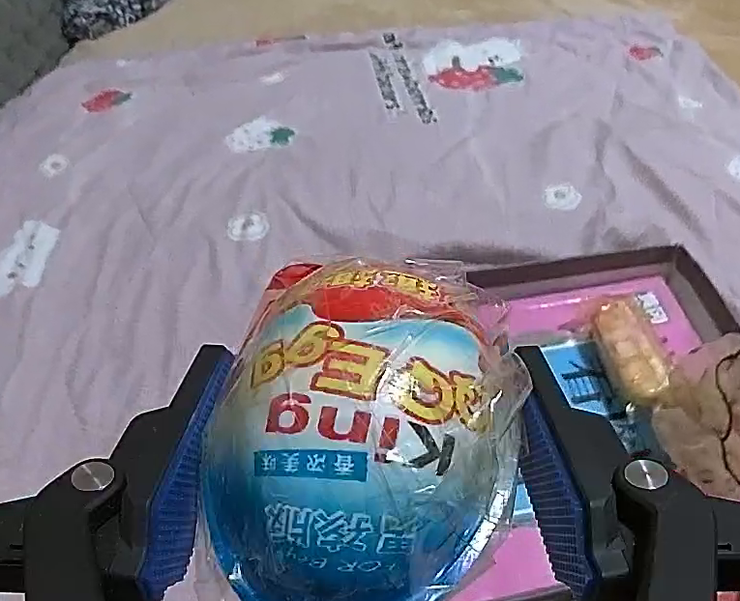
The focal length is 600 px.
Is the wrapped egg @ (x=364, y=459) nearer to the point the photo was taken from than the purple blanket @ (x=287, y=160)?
yes
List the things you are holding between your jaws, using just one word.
Egg
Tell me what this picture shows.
My gripper is holding a colourful, plastic-wrapped egg marked 'King' over a pale pinkish-purple cloth with strawberries and flowers, with a dark-edged tray holding other items on the right.
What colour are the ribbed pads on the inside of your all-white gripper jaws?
The jaws are black rather than white, and their ribbed pads are blue.
